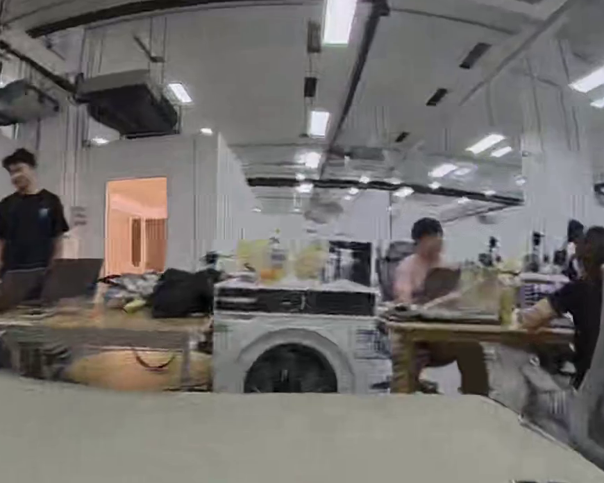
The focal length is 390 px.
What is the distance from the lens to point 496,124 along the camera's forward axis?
702.0 cm

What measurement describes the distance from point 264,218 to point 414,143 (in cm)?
392.2

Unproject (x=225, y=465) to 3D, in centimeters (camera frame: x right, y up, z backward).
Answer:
(-12.4, -39.0, -60.2)

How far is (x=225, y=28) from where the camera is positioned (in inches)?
255.11

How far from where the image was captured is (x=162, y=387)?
4.635 feet

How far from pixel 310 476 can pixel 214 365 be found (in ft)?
2.729

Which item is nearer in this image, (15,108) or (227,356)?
(227,356)

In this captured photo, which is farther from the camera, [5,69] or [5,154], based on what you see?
[5,154]

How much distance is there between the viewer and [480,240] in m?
7.796

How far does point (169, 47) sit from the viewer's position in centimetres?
673.3

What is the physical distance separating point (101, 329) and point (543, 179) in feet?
22.385

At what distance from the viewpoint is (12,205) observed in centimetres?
212.9

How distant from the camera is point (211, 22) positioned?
6.266 meters

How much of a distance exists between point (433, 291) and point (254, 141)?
728.4cm

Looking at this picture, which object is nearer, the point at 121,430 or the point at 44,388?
the point at 121,430

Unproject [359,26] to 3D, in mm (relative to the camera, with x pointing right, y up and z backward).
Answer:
(790, 2608, -4438)

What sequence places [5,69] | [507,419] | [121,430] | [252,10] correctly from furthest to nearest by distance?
[252,10], [5,69], [507,419], [121,430]

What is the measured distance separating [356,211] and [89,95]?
18.858 ft

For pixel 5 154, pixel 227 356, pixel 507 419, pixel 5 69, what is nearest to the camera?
pixel 507 419

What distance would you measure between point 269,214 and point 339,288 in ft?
22.899

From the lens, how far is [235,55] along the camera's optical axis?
733.5cm

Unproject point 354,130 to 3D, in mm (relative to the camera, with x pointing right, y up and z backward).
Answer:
(1223, 2504, -8780)

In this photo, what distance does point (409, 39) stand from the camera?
6.802 metres
